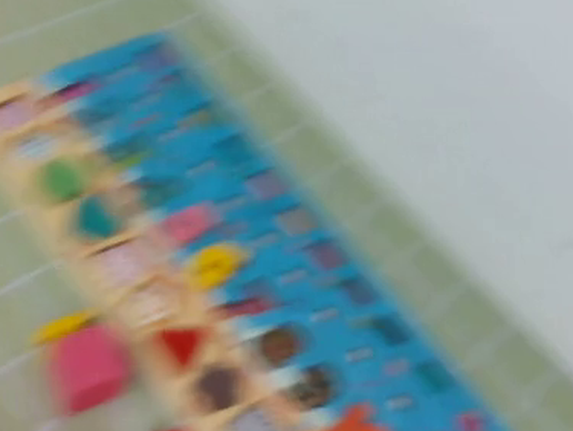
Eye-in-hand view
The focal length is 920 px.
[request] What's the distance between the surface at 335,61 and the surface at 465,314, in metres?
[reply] About 0.23 metres apart.
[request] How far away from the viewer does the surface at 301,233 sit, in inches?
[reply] It's 29 inches away.
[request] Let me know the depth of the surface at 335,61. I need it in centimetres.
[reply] It's roughly 75 centimetres from the lens.
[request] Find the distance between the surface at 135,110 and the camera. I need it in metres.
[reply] About 0.73 metres from the camera.
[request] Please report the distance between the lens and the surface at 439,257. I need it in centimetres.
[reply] Maybe 76 centimetres.
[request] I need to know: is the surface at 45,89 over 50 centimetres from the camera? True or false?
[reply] True
